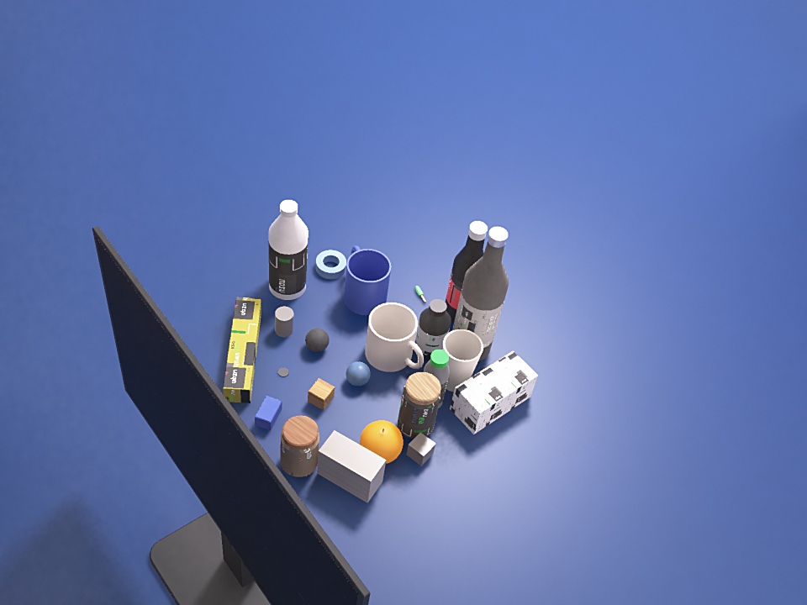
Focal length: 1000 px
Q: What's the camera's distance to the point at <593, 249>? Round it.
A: About 2.0 meters from the camera.
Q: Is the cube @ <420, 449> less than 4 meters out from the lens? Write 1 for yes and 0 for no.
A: 1
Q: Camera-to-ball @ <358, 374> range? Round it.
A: It's about 1.7 meters away.
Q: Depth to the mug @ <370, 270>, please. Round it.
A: Approximately 1.9 meters.
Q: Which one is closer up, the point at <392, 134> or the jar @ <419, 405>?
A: That would be the jar @ <419, 405>.
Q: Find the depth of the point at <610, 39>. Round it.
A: Its depth is about 2.5 meters.
